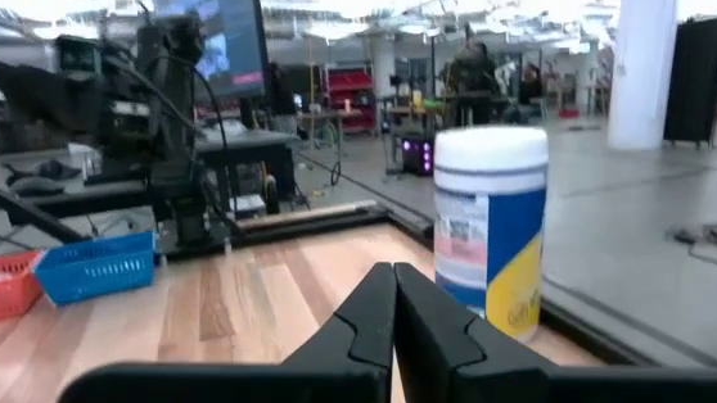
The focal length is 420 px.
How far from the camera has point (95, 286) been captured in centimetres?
56.4

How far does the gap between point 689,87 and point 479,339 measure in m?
6.672

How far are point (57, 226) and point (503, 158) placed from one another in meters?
0.660

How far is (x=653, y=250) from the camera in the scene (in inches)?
103.62

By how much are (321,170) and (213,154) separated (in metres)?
4.290

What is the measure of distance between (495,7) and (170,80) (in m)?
5.688

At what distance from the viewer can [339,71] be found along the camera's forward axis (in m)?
5.510

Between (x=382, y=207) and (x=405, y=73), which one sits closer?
(x=382, y=207)

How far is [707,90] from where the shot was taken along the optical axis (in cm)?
506.3

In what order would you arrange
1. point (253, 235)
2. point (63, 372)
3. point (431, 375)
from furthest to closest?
point (253, 235) > point (63, 372) > point (431, 375)

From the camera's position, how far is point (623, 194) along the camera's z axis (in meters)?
3.801

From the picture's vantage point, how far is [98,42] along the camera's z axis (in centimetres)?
45.1

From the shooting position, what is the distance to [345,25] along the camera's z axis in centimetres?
538.1

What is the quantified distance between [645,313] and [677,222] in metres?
1.509

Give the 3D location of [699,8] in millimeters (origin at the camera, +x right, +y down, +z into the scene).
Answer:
(4111, -2330, 5098)

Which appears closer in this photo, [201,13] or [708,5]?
[201,13]

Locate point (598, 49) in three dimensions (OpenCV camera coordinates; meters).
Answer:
(3.177, -2.018, 5.579)

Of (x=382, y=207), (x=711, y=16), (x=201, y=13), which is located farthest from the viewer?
(x=711, y=16)

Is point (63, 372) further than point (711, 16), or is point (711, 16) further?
point (711, 16)

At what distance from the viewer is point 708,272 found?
2.323m

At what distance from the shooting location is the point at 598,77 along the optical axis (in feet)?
18.575

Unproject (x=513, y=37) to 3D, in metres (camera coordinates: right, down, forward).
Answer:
(2.034, -2.152, 5.533)

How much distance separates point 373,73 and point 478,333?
5.793 m
